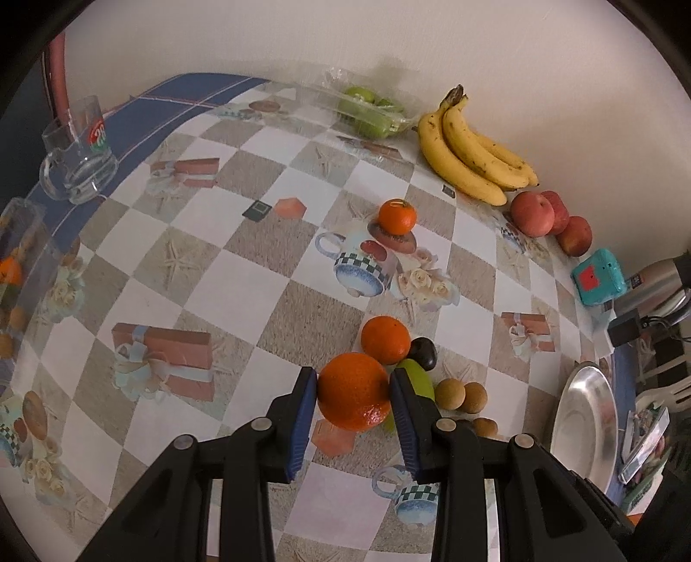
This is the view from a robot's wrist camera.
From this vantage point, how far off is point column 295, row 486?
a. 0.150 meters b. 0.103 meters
a.
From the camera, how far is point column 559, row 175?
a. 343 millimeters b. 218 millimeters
a.
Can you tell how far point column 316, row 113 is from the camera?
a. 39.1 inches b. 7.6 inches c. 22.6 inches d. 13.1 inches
d.
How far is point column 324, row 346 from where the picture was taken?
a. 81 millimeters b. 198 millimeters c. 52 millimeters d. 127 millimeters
b.
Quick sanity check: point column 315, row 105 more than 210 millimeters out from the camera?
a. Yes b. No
a.
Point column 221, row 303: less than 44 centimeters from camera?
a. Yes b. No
a.
